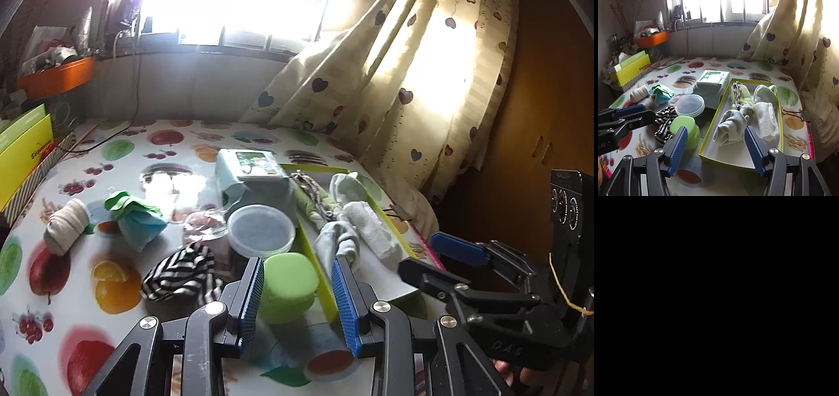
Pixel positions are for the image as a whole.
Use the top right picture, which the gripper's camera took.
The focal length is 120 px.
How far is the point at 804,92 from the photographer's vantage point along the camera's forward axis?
576 mm

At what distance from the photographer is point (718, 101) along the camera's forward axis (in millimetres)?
291

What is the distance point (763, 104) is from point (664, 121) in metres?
0.257

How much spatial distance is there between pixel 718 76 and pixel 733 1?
0.579m

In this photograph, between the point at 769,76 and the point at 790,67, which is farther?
the point at 790,67

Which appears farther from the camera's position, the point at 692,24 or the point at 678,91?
the point at 692,24

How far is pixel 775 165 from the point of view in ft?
0.193

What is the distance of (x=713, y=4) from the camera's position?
0.561m

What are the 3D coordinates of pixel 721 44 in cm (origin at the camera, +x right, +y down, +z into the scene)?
(2.3, -34.2, 67.3)

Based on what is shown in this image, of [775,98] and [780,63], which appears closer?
[775,98]

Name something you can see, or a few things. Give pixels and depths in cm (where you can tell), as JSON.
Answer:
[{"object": "cord", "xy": [738, 93]}, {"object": "white rolled cloth", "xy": [767, 121], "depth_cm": 23.8}, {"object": "binder clip", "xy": [796, 114], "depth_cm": 28.4}, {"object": "grey sock", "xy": [730, 126], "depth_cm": 21.3}, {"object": "yellow box", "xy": [629, 69], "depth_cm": 51.8}, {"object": "pale sock", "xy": [765, 92], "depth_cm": 29.9}]

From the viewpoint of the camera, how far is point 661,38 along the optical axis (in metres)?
0.670

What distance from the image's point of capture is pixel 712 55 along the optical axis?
735mm

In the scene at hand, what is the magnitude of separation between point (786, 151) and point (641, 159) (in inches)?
10.24

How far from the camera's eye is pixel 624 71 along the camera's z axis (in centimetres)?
48.1

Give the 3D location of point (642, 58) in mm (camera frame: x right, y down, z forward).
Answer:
(-488, -251, 591)

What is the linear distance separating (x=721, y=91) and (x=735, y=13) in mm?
591

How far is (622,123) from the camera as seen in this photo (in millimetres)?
89
